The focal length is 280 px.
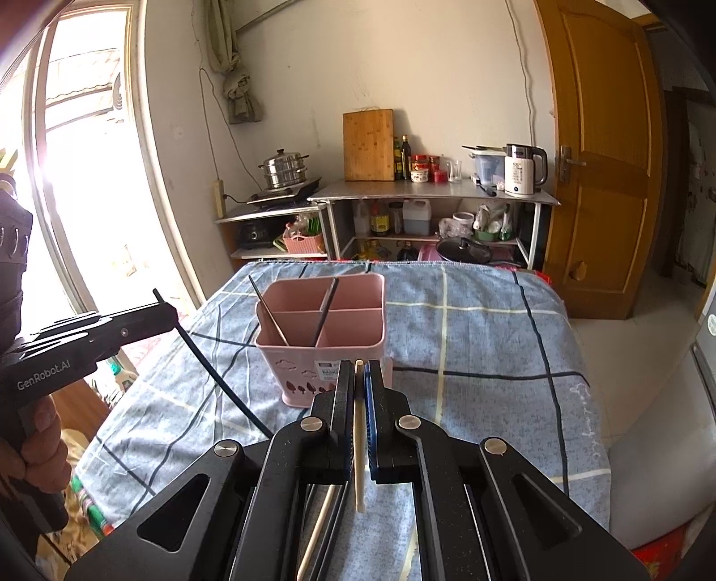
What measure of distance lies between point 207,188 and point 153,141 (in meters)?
0.477

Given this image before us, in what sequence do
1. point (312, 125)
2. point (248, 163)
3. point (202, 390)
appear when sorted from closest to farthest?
point (202, 390)
point (312, 125)
point (248, 163)

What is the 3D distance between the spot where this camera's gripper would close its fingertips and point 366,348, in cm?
14.4

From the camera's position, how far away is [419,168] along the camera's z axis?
4.545 ft

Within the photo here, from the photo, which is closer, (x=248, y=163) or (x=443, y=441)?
(x=443, y=441)

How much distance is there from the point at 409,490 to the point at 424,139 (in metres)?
1.619

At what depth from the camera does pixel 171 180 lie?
1124mm

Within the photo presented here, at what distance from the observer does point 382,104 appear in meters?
1.295

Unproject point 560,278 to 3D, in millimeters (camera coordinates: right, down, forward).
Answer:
(1132, -119, 1212)

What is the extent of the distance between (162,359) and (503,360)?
0.612 meters

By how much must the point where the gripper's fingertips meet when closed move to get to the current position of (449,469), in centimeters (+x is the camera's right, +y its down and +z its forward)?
(2.3, 0.6, -7.2)

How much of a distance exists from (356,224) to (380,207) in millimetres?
177

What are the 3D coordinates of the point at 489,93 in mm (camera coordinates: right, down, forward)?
(739, -1149, 1068)

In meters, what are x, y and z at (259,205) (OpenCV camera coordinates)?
(-0.534, -0.526, 1.403)

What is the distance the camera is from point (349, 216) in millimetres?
1575

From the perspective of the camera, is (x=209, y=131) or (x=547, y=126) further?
(x=209, y=131)

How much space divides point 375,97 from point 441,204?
29.88 inches

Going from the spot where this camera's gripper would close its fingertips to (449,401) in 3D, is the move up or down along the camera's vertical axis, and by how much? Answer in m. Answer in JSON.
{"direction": "down", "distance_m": 0.090}

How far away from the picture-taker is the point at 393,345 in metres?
0.417

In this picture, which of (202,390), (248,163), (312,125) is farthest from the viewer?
(248,163)

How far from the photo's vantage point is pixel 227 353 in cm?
44.5

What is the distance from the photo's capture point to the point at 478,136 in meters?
1.242

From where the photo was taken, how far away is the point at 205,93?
111.5cm

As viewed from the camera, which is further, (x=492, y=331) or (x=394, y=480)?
(x=492, y=331)

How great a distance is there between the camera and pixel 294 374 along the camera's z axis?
1.025ft

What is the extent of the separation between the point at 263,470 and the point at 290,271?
25.13 inches

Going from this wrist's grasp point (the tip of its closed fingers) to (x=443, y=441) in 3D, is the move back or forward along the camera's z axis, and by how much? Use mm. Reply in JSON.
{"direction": "back", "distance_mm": 60}
